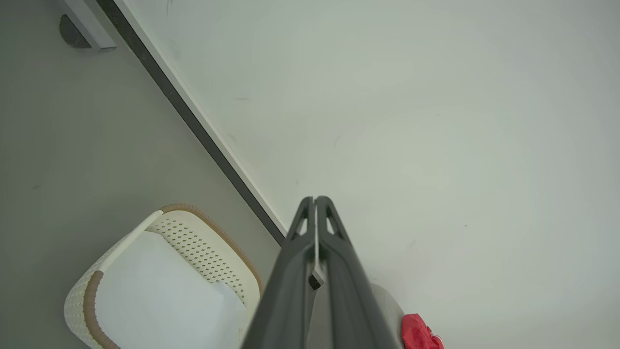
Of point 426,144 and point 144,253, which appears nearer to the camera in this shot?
point 144,253

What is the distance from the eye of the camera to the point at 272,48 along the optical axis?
0.534m

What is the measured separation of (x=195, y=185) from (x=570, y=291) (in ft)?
4.085

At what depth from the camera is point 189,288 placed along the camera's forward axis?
0.461 meters

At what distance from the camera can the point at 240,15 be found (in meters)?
0.510

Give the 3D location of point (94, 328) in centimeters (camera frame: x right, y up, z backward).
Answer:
(-23.5, -15.7, -24.2)

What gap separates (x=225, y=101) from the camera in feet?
2.030

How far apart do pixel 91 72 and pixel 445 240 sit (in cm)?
100.6

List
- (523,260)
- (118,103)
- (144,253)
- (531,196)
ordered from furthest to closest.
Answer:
(523,260) > (531,196) > (118,103) > (144,253)

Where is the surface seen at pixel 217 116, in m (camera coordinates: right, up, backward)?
(-0.257, 0.189, -0.646)

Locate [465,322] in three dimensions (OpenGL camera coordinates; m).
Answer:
(0.616, -0.546, -0.912)

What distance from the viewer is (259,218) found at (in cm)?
80.4

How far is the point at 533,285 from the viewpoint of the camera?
2.483 feet

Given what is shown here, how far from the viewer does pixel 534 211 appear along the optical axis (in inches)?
24.57

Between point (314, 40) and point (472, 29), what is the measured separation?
1.049ft

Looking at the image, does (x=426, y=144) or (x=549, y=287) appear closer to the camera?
(x=426, y=144)

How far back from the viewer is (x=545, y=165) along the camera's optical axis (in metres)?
0.557

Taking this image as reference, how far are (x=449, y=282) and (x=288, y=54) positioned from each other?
88.3 centimetres

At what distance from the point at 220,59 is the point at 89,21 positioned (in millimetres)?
252

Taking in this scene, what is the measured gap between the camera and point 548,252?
68.2 cm

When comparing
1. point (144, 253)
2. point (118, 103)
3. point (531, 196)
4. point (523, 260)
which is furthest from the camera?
point (523, 260)

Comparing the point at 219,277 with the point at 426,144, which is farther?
the point at 426,144

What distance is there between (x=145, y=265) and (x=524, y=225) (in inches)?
36.47
